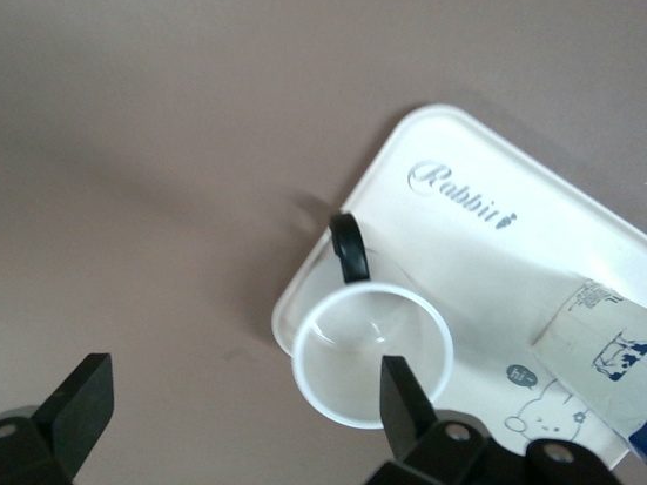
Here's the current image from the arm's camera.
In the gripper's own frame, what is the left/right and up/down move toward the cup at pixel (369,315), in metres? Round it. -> 0.08 m right; 0.04 m down.
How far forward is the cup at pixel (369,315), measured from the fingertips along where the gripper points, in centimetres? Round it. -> 19 cm.
